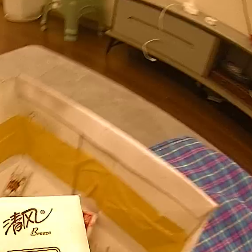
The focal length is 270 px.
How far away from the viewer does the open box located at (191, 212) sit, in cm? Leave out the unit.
20.0
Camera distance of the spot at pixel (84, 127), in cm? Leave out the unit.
23.4
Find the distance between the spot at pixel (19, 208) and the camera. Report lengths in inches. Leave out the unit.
4.1
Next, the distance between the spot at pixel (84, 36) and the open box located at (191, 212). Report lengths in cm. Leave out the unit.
191.2
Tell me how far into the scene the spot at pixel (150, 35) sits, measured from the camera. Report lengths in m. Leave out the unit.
1.491
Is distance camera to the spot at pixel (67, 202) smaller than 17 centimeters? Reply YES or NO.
YES
